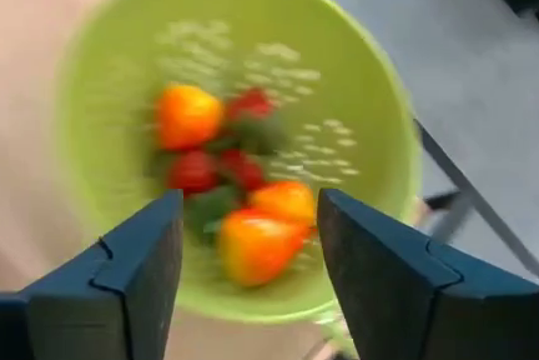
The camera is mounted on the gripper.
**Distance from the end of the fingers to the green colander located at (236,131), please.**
Distance is 9cm.

